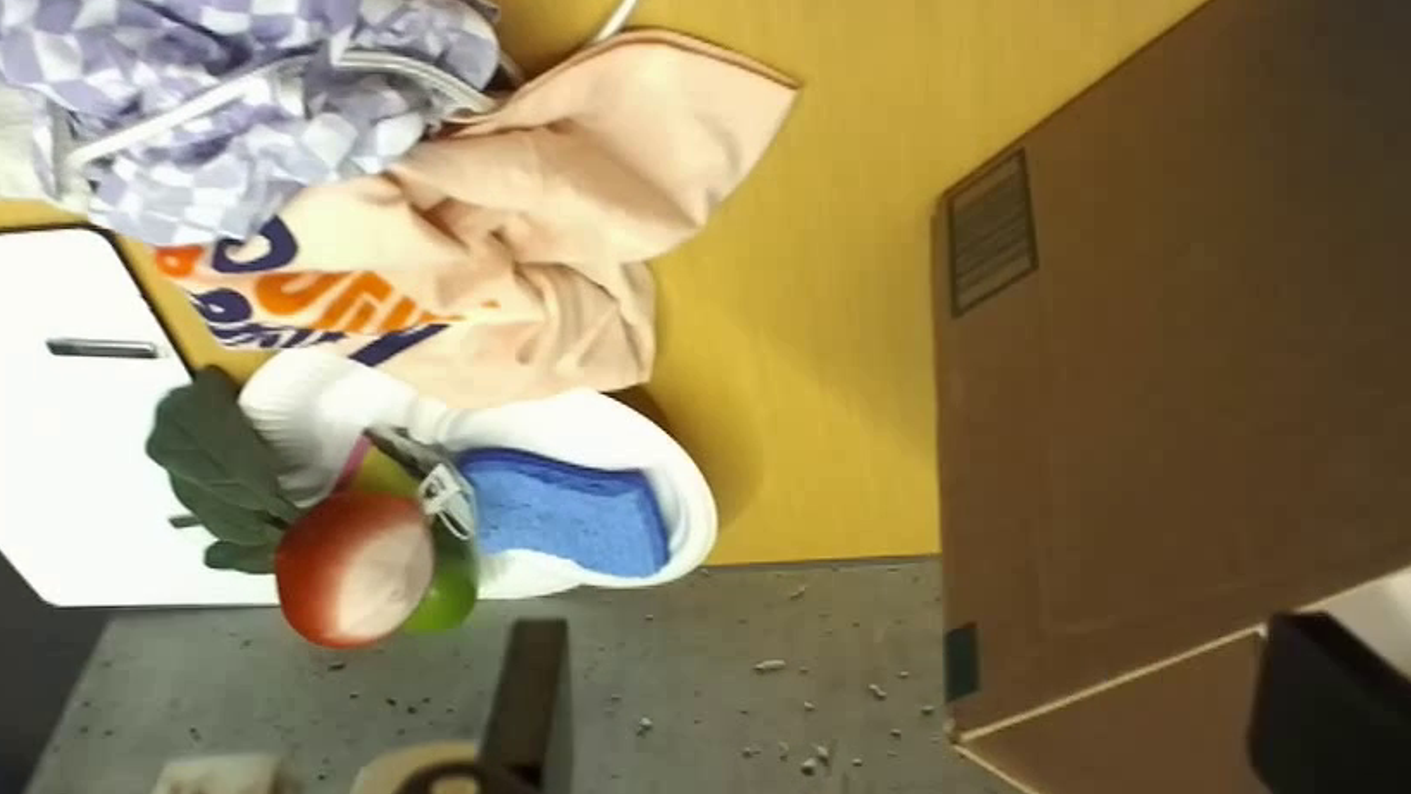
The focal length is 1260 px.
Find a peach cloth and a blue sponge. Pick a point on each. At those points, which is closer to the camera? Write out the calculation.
Peach cloth: pixel (498, 233), depth ≈ 52.3 cm
Blue sponge: pixel (576, 512), depth ≈ 66.6 cm
Compare the depths: 52.3 < 66.6
Closer to the camera: peach cloth
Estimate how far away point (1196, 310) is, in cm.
38.3
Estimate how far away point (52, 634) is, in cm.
229.5
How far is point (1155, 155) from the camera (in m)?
0.434
